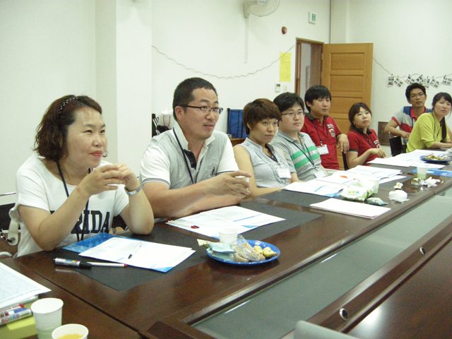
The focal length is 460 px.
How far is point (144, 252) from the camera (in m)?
1.48
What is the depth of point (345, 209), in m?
2.10
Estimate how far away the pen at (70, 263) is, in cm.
135.2
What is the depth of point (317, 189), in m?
2.66
